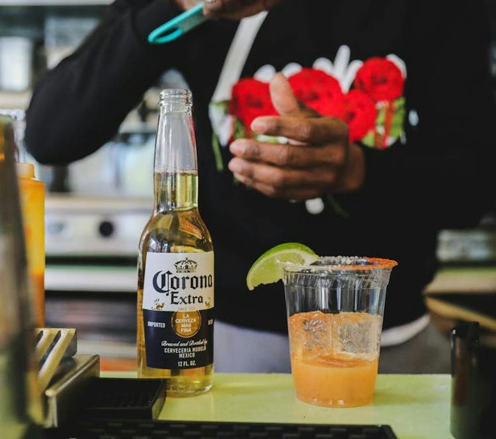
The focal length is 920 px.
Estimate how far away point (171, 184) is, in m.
0.74
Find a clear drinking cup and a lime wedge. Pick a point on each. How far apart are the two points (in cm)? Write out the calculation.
Clear drinking cup: pixel (336, 327), depth ≈ 70.3 cm
Lime wedge: pixel (272, 265), depth ≈ 72.6 cm
Offset across the image ≈ 6.7 cm
Depth offset = 72.6 − 70.3 = 2.3 cm
Distance = √(offset across the image² + depth offset²) = √(6.7² + 2.3²) = 7.1 cm
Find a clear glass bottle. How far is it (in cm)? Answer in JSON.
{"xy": [177, 263], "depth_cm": 69.3}
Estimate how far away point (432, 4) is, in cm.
103.0
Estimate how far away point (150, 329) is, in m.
0.70
